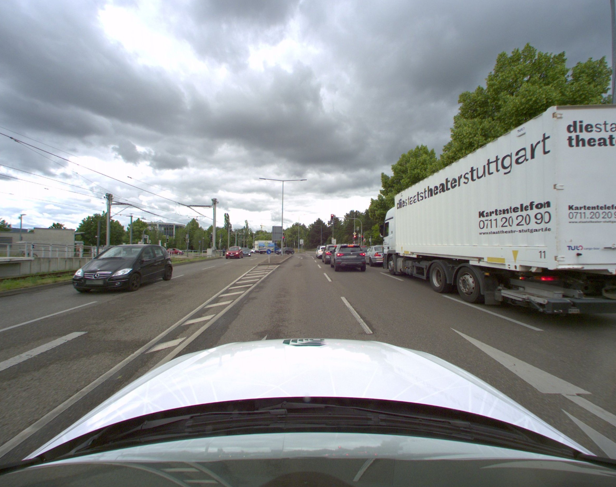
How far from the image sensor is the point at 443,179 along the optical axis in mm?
7536

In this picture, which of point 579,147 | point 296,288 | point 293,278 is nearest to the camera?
point 579,147

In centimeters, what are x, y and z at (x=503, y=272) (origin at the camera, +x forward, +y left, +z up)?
(616, -460, -68)

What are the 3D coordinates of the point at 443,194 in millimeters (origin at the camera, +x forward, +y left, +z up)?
(7549, -3935, 1415)

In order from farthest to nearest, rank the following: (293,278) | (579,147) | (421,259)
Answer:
(293,278)
(421,259)
(579,147)

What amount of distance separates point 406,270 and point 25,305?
12257mm

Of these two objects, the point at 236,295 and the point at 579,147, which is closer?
the point at 579,147

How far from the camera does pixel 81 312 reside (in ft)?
18.8

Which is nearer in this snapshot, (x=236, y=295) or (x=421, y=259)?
(x=236, y=295)

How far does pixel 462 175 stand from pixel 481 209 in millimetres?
1118

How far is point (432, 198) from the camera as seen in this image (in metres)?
8.18

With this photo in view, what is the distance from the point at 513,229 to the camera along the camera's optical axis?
5.03m

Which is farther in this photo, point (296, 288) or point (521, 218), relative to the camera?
point (296, 288)

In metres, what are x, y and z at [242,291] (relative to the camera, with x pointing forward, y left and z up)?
(8.32, 2.18, -1.58)

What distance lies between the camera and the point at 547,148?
4.31 metres

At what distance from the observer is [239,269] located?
1622cm

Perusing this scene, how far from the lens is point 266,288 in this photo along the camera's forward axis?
9003 mm

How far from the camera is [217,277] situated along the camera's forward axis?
12.0 m

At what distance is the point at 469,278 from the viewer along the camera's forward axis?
6547 millimetres

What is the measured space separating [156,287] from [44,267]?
1322 cm

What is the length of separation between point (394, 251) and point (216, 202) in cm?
2912

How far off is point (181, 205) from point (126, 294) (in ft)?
90.0

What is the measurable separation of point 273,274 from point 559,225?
10675 millimetres
